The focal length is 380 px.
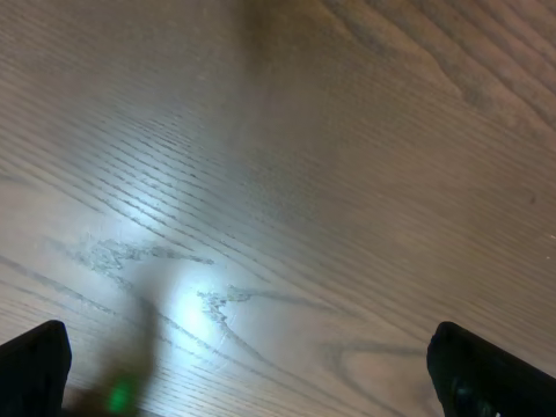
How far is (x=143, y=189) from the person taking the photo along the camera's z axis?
26.1cm

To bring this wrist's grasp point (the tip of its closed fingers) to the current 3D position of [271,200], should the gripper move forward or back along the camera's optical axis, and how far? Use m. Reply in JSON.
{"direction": "forward", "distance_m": 0.179}

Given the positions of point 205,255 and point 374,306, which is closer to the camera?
point 205,255

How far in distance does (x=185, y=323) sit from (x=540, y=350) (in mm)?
312

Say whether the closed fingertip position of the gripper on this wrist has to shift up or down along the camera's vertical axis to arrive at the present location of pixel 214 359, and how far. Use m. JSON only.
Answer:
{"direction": "down", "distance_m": 0.096}

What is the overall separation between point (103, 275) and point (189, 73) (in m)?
0.164

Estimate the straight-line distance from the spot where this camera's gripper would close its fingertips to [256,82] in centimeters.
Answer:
19.0

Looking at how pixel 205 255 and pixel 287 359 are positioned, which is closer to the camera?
pixel 205 255

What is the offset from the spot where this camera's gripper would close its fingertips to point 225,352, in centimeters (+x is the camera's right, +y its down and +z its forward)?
(-3.7, 8.9, 22.3)

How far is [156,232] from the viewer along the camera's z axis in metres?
0.273

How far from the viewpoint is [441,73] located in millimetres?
256

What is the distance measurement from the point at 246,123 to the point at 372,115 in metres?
0.086

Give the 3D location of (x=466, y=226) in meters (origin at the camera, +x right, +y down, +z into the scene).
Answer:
(0.143, 0.014, 0.297)

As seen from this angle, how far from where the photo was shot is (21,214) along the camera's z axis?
0.257 metres

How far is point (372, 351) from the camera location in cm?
33.2

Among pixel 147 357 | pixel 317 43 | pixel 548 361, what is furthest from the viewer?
pixel 548 361

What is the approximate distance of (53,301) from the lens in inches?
11.20

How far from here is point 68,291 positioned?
0.283m

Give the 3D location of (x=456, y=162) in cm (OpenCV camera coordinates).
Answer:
(12.7, -3.3, 27.9)

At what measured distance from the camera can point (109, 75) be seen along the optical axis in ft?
0.765

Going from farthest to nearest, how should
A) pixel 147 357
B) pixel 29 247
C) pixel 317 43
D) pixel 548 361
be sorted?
1. pixel 548 361
2. pixel 147 357
3. pixel 29 247
4. pixel 317 43

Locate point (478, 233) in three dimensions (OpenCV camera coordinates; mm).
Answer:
(154, 19, 301)

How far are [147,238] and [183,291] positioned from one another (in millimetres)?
52

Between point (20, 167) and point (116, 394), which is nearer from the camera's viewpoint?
point (20, 167)

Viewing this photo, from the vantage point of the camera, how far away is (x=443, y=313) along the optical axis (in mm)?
324

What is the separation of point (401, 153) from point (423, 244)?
0.077 metres

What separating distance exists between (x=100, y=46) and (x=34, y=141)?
0.079 m
